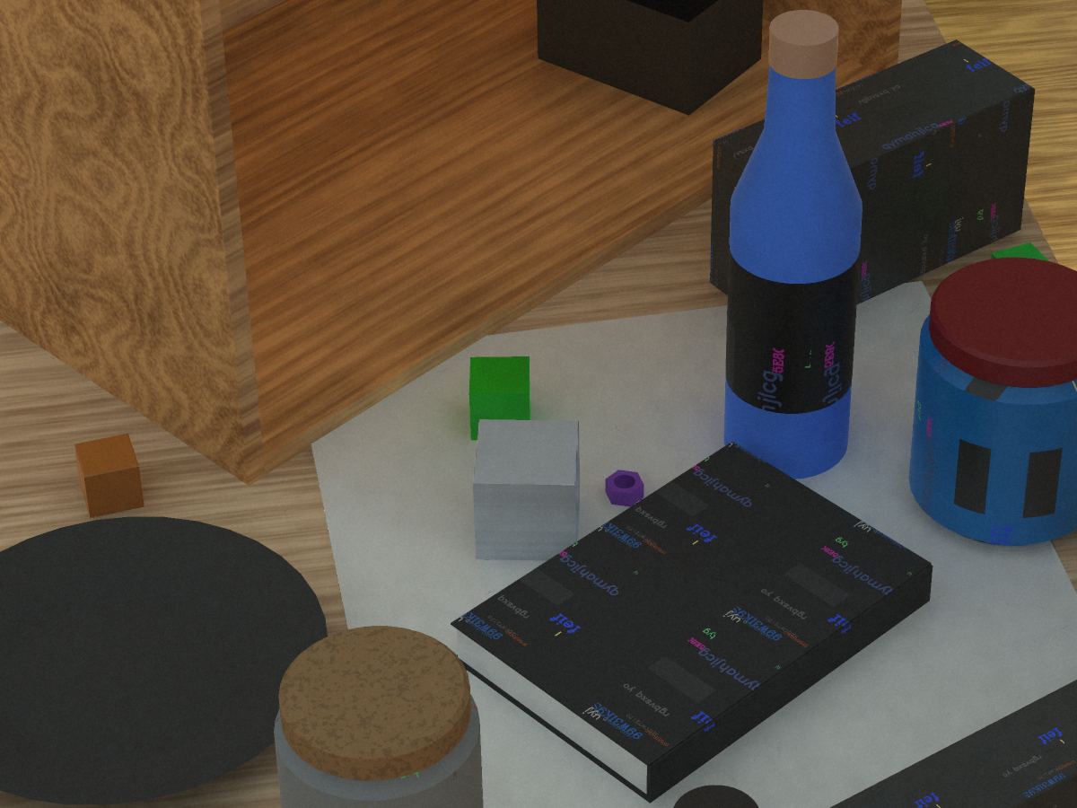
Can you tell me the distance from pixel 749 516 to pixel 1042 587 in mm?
137

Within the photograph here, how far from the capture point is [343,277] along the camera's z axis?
152.0 cm

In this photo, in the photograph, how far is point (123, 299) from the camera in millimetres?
1409

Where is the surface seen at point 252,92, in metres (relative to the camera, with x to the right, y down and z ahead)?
(-0.162, -0.176, 1.663)

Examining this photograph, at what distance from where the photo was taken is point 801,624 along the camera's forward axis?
128.8 centimetres

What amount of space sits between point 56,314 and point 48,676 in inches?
9.29

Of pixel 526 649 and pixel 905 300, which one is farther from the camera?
pixel 905 300

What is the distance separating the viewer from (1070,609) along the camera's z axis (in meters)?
1.325

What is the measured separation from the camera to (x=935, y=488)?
4.445 feet

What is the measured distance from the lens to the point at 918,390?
1347 millimetres

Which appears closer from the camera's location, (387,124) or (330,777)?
(330,777)

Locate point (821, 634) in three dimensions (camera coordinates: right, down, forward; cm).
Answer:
(12.4, 10.0, 128.3)

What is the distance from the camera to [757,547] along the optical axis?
1.329 metres

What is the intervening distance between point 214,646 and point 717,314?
34.1 centimetres

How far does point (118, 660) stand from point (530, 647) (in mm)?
185

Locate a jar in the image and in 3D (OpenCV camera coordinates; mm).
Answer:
(378, 724), at (-58, 117, 1070)

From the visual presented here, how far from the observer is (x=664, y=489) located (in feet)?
4.467

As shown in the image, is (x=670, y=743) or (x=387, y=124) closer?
(x=670, y=743)
